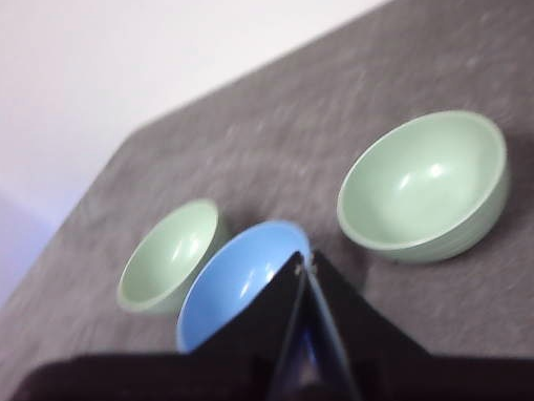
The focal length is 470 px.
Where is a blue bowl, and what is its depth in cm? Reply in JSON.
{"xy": [241, 268], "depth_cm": 45.0}
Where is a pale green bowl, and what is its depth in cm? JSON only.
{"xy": [426, 191], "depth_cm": 41.2}
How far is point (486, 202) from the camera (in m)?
0.293
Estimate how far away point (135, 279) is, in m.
0.525
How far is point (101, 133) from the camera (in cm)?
118.4
